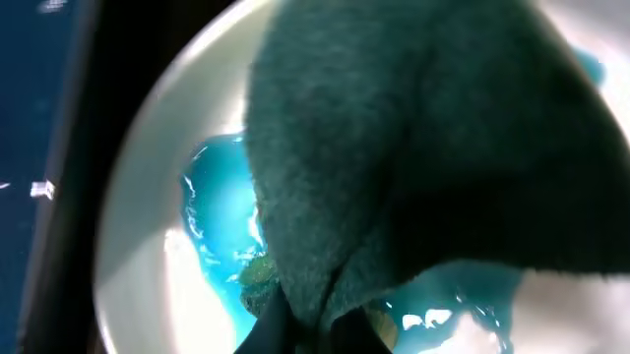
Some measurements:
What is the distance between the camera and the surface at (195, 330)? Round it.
Roughly 11 centimetres
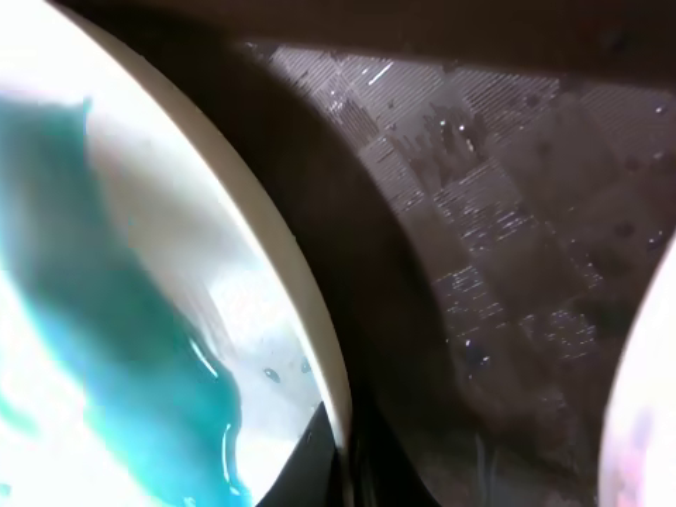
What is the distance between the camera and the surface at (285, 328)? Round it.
Roughly 9 centimetres
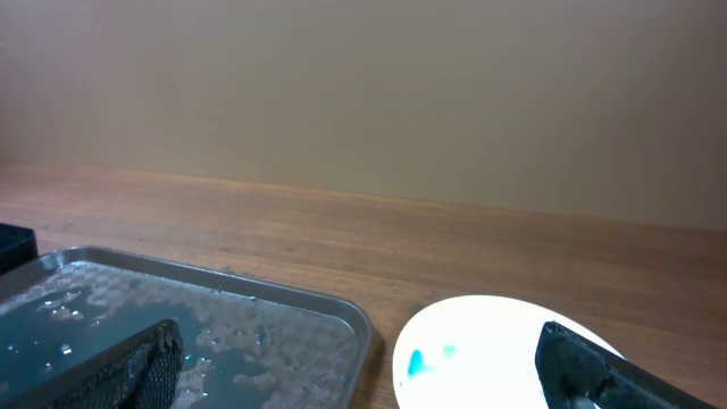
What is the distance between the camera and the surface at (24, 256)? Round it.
Roughly 41 centimetres
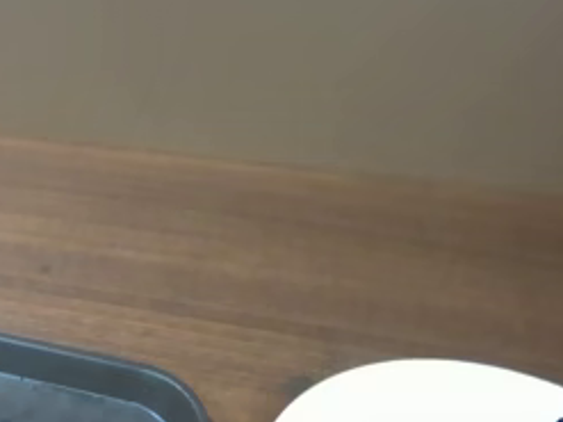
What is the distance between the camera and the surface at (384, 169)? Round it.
Roughly 63 centimetres
